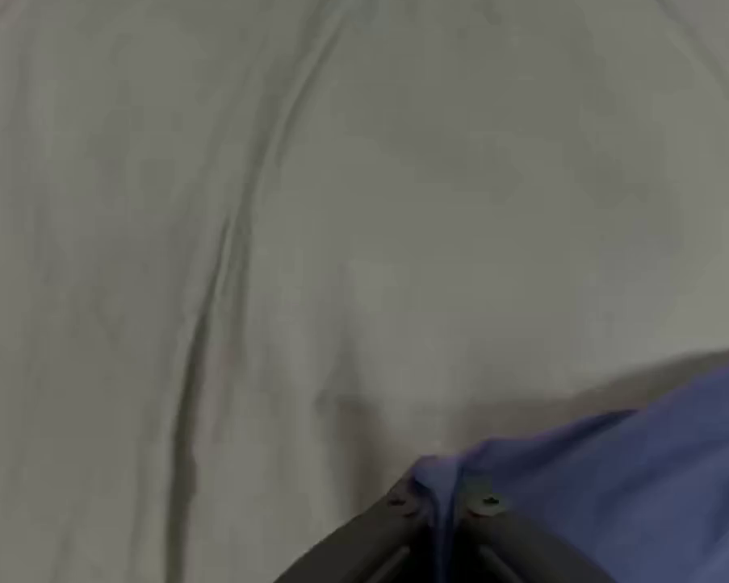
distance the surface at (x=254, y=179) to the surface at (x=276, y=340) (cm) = 8
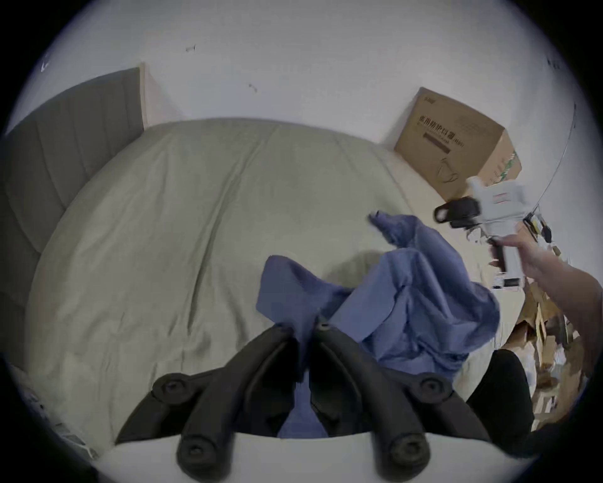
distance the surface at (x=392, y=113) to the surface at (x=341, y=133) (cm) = 38
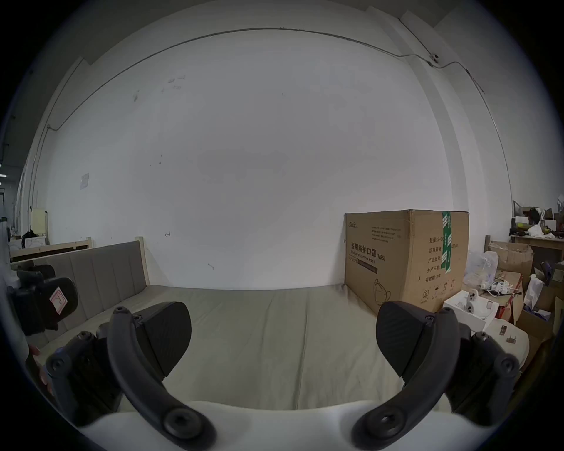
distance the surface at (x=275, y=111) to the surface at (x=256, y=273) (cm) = 116
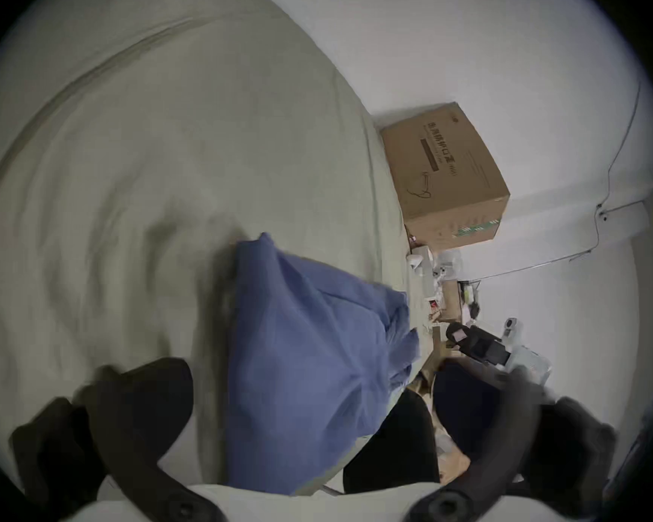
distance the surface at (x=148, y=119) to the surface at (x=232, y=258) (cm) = 12
